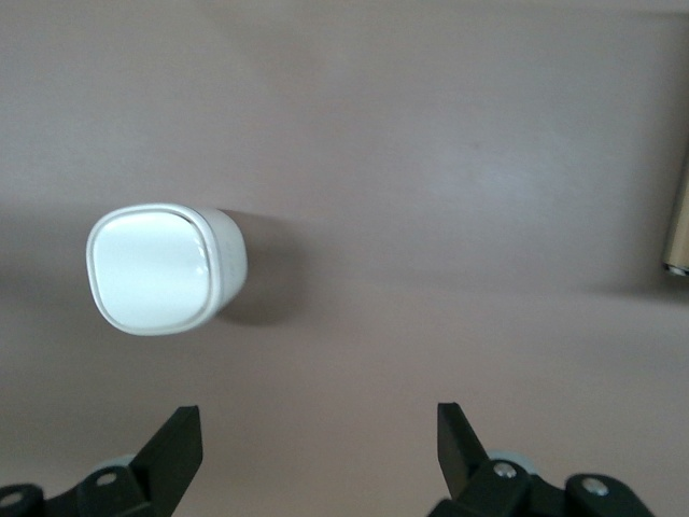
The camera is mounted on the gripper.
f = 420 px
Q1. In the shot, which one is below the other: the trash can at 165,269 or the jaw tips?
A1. The jaw tips

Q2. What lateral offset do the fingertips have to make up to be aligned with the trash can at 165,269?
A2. Left: 169 mm

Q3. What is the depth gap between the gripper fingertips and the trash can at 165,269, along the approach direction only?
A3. Approx. 245 mm

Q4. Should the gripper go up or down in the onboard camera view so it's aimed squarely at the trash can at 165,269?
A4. Up

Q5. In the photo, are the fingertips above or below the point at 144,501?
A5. Above

